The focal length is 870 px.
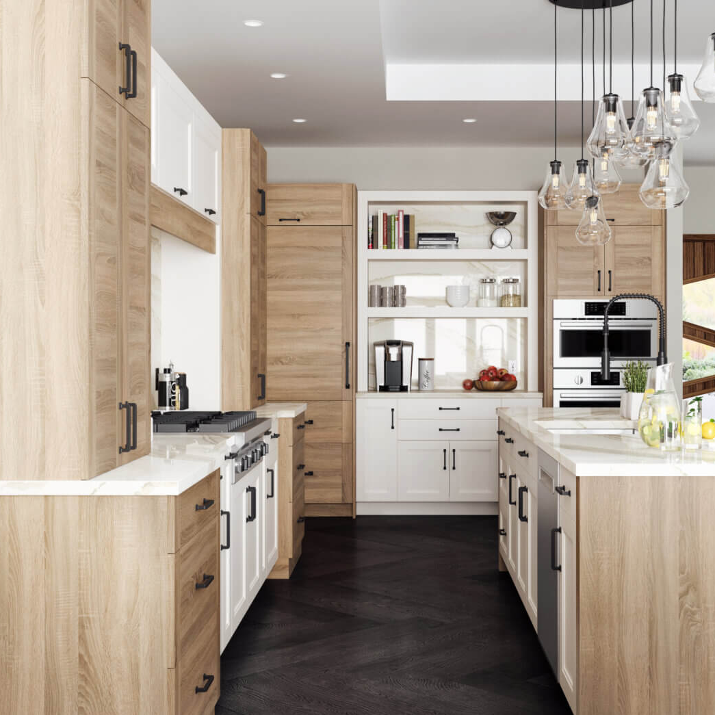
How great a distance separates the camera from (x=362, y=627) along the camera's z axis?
385cm

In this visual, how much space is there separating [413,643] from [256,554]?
83 centimetres

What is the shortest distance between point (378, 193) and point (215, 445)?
367 centimetres

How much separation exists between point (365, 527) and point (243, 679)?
267cm

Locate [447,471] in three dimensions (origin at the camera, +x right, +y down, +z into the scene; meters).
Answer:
(0.64, 0.81, 6.18)

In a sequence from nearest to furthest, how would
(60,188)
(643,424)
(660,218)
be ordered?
(60,188) → (643,424) → (660,218)

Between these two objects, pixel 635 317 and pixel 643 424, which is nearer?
pixel 643 424

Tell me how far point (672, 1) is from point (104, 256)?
3373 mm

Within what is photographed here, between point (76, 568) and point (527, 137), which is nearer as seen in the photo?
point (76, 568)

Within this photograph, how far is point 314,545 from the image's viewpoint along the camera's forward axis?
17.8 ft

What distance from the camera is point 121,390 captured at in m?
2.59

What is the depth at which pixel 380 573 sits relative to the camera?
15.5 feet

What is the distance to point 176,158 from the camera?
3668mm

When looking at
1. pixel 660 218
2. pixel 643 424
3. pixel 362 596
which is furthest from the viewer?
pixel 660 218

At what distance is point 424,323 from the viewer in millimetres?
6806

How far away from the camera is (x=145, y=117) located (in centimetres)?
282

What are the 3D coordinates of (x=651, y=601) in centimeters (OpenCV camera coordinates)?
(87, 72, 256)

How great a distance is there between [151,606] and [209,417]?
1.73 m

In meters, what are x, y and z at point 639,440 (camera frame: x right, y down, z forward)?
(1.05, 0.31, 3.21)

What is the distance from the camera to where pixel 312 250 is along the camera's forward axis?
20.1 ft

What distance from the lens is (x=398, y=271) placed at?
6818 millimetres

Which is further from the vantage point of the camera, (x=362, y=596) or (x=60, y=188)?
(x=362, y=596)

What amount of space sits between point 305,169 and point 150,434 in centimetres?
421
